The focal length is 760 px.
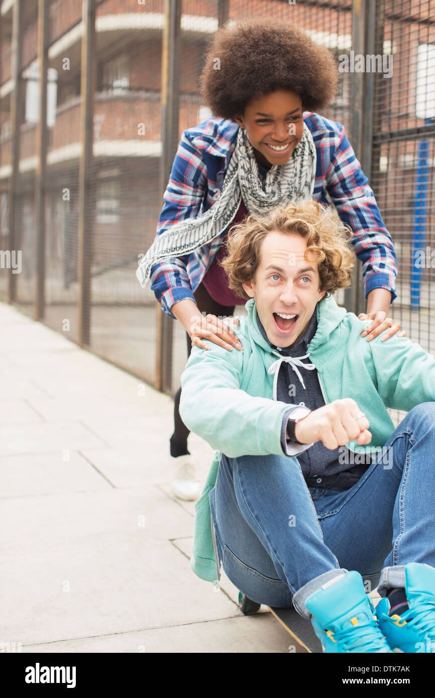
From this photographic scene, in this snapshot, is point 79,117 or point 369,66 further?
point 79,117

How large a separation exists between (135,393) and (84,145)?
295cm

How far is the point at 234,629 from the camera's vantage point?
2285mm

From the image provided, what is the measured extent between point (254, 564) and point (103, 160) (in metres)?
5.58

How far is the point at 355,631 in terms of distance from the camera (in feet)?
5.23

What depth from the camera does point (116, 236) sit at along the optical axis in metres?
6.66

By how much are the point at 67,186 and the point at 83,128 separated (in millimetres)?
1204

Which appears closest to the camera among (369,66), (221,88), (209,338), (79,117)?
(209,338)

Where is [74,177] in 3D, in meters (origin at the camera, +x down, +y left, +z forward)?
(-1.86, 1.55, 8.18)

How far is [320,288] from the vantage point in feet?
6.93

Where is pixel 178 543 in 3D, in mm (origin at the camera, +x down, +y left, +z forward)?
(767, 156, 2982)

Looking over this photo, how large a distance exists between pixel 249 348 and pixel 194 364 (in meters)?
0.18

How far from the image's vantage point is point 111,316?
276 inches

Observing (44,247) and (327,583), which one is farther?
(44,247)

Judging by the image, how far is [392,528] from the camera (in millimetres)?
1902

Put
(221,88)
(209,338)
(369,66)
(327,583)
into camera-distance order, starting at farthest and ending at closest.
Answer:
(369,66) → (221,88) → (209,338) → (327,583)

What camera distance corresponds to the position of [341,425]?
1559mm

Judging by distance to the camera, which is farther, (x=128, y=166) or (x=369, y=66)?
(x=128, y=166)

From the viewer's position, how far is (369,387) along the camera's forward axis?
201cm

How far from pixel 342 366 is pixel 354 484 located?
32cm

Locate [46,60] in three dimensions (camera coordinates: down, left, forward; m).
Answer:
(-3.64, 2.15, 9.51)

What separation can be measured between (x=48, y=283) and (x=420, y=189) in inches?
270

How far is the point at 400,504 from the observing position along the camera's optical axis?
1782 mm
